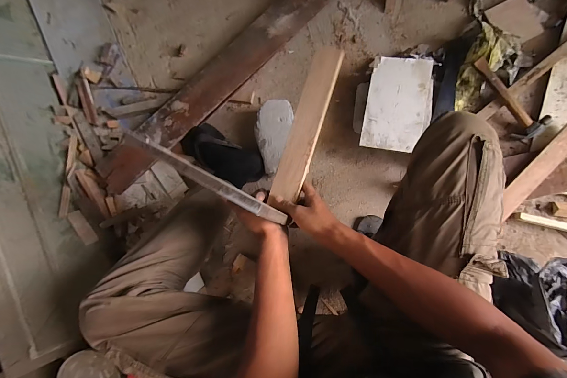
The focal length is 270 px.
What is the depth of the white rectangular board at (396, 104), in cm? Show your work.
Edges: (397, 57), (397, 152)
True size ≈ 24.4 cm
Size in pixels = 152 - 57 = 95 px
Depth = focal length · true size / size in pixels = 270 · 24.4 / 95 = 69.3 cm
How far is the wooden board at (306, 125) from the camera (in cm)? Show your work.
Edges: (332, 46), (283, 199)
True size ≈ 30.2 cm
Size in pixels = √((332 - 283)² + (199 - 46)²) = 161 px
Depth = focal length · true size / size in pixels = 270 · 30.2 / 161 = 50.6 cm
